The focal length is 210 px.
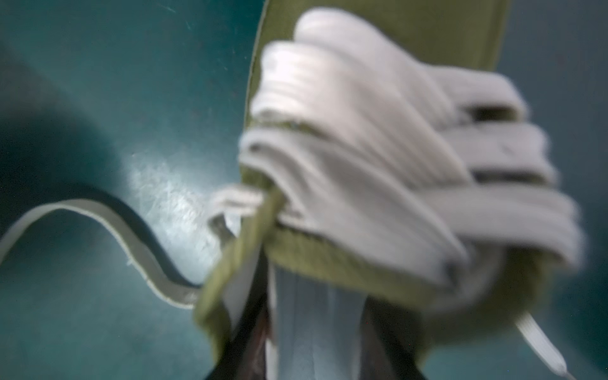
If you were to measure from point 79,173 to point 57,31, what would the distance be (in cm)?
6.9

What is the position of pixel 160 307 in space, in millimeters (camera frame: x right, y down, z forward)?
(-96, 73, 139)

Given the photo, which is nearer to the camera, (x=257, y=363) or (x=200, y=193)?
(x=257, y=363)

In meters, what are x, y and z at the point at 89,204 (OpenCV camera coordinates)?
(-0.125, 0.009, 0.122)

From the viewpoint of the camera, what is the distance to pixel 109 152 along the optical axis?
12.1cm

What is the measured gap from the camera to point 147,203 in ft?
0.418

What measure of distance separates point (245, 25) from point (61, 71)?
0.102 m

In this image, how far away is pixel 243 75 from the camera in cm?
11.8

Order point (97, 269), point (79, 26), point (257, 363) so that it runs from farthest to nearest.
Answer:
1. point (97, 269)
2. point (79, 26)
3. point (257, 363)

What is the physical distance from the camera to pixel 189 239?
0.435 feet

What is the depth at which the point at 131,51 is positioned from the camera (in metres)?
0.114

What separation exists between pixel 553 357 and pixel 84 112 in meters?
0.352

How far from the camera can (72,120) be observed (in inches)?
4.64

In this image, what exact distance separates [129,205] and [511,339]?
0.276m

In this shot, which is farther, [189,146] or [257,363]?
[189,146]

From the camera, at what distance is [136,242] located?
0.424ft

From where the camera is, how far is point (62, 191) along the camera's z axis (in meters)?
0.124
